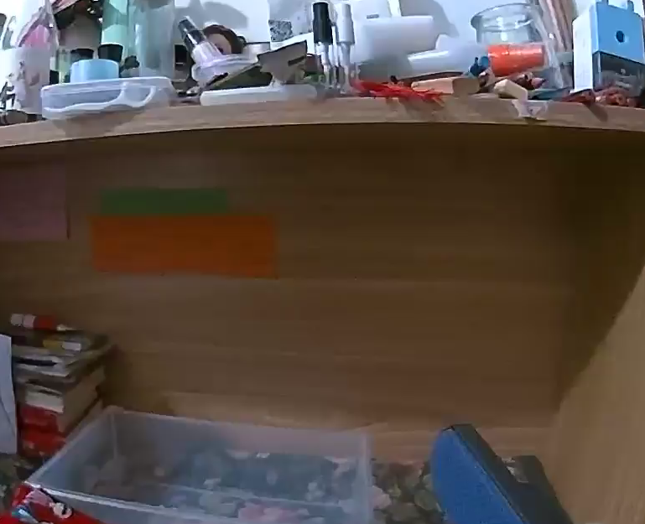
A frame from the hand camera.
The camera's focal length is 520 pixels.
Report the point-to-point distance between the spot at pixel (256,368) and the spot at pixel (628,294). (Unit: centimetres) 37
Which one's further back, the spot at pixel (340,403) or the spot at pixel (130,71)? spot at pixel (340,403)
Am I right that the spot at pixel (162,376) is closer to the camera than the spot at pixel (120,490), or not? No
